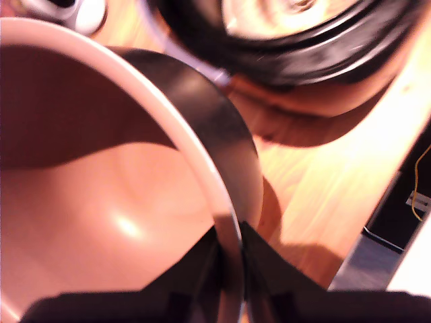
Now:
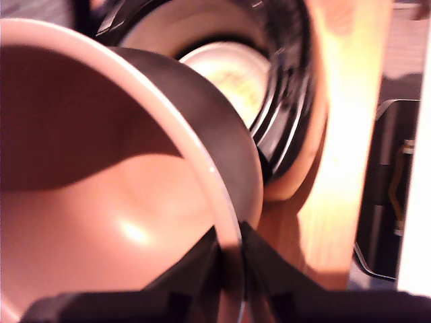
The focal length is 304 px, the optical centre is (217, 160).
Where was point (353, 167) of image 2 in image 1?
[416, 107]
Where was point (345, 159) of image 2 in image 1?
[411, 96]
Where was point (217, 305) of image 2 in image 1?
on the gripper
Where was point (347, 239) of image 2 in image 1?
[382, 177]
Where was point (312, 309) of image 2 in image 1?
on the gripper
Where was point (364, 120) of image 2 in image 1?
out of view
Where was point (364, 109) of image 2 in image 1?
out of view
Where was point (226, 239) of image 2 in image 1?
moved
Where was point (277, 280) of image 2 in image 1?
on the gripper
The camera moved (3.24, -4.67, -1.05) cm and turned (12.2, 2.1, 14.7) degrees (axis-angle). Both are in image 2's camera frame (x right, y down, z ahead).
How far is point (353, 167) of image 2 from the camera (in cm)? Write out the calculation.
Match in image 1: (416, 107)
Lens distortion: small
Corrected for the turn = (416, 107) rotated by (-12.2, -2.1, -14.7) degrees = (384, 127)
Parallax in y = 127 - 167 = -40 px
Pixels from centre = 127 - 160 = -33 px
Depth = (focal length × move down - pixels from centre × move ahead) / parallax = (304 × (-4.67) - (-33) × (-1.05)) / (-40) = (-1419.68 - 34.65) / (-40) = -1454.33 / (-40) = 36.4 cm
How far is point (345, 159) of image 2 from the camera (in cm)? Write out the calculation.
Match in image 1: (411, 96)
Lens distortion: small
Corrected for the turn = (411, 96) rotated by (-12.2, -2.1, -14.7) degrees = (376, 119)
Parallax in y = 119 - 159 = -40 px
Pixels from centre = 119 - 160 = -41 px
Depth = (focal length × move down - pixels from centre × move ahead) / parallax = (304 × (-4.67) - (-41) × (-1.05)) / (-40) = (-1419.68 - 43.05) / (-40) = -1462.73 / (-40) = 36.6 cm
